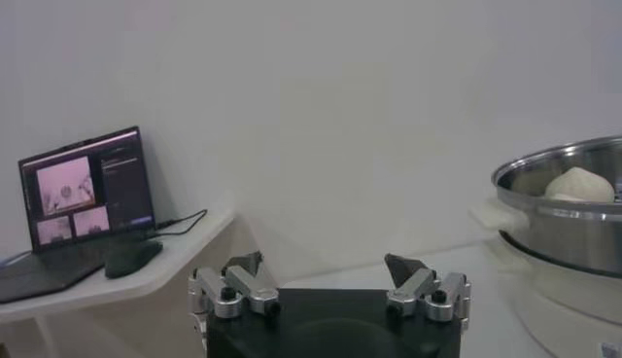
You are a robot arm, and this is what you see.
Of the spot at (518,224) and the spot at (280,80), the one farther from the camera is the spot at (280,80).
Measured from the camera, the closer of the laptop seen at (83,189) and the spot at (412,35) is the spot at (412,35).
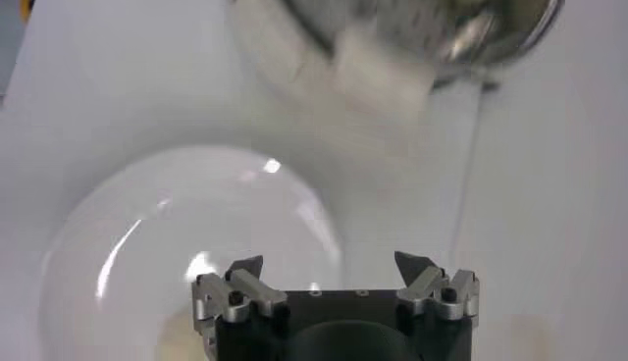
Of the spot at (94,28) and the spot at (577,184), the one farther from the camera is the spot at (577,184).
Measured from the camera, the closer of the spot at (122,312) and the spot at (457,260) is the spot at (122,312).
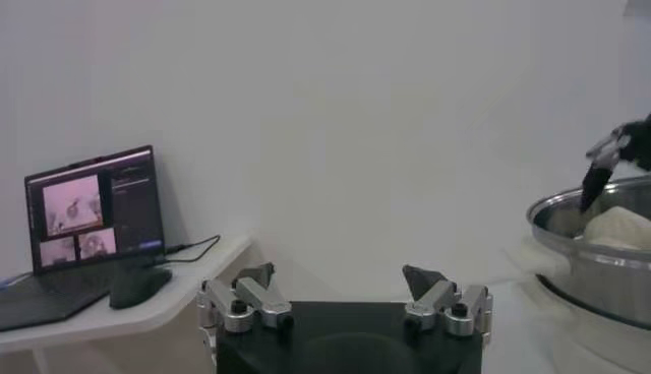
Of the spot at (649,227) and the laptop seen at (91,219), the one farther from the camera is the laptop seen at (91,219).
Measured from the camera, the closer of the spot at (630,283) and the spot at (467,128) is the spot at (630,283).
